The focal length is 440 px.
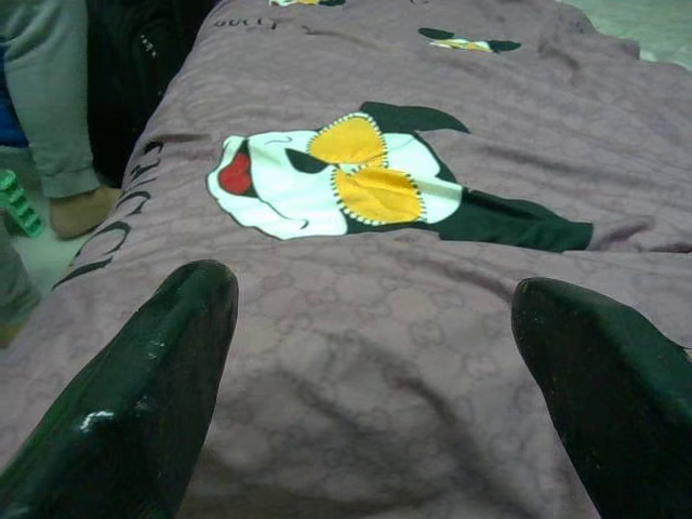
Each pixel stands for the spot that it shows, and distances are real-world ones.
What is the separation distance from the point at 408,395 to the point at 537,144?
29.2 cm

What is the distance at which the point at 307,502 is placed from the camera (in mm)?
193

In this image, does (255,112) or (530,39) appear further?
(530,39)

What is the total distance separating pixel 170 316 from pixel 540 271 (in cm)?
19.7

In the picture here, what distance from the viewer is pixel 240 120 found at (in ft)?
1.325

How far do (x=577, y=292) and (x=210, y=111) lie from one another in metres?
0.405

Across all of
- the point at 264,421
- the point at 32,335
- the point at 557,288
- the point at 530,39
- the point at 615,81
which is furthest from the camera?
the point at 530,39

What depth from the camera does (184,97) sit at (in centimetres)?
45.2

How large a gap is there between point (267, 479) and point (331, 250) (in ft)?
0.387

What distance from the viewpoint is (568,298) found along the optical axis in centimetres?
8.3

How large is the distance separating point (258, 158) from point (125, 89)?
0.727 m

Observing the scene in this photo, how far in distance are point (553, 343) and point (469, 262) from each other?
5.61 inches

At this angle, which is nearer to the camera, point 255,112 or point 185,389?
point 185,389

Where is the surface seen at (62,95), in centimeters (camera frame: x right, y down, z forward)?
(-49.3, -28.2, 76.1)

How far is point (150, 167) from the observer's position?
1.202 feet

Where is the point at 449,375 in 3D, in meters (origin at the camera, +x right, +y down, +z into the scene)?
(0.043, 0.050, 0.186)

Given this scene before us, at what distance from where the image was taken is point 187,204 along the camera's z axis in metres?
0.304

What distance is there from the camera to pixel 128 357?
0.062m

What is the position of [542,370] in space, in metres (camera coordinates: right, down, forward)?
(0.040, 0.023, 0.090)

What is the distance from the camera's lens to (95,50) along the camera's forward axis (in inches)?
33.07

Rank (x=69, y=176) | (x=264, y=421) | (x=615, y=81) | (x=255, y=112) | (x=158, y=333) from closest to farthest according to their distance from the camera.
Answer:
(x=158, y=333) < (x=264, y=421) < (x=255, y=112) < (x=615, y=81) < (x=69, y=176)

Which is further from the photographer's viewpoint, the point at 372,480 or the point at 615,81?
the point at 615,81

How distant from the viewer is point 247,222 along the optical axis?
0.936ft
